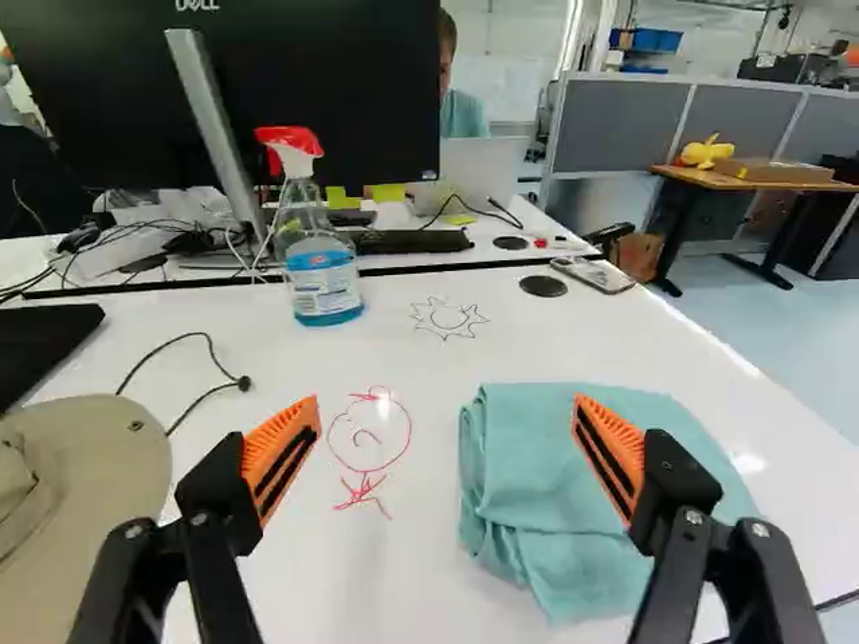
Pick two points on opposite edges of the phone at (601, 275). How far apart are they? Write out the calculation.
Real span ~ 14.9 cm
Opposite edges: (563, 257), (627, 288)
Span in pixels = sqrt((627 - 563)**2 + (288 - 257)**2) = 71 px
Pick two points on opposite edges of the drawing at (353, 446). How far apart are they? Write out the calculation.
Real span ~ 7.9 cm
Opposite edges: (328, 442), (402, 455)
Span in pixels = sqrt((402 - 328)**2 + (455 - 442)**2) = 75 px
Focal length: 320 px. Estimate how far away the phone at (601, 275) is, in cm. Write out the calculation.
Depth = focal length * real span / span in pixels = 320 * 14.9 / 71 = 67.2 cm
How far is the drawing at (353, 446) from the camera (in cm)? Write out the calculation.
Depth = focal length * real span / span in pixels = 320 * 7.9 / 75 = 33.7 cm
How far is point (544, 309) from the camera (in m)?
0.547
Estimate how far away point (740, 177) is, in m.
1.652
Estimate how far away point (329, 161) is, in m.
0.650
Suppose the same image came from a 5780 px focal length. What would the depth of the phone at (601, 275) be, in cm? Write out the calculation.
Depth = focal length * real span / span in pixels = 5780 * 14.9 / 71 = 1213.0 cm
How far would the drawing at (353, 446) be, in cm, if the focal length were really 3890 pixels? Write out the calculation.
Depth = focal length * real span / span in pixels = 3890 * 7.9 / 75 = 409.7 cm
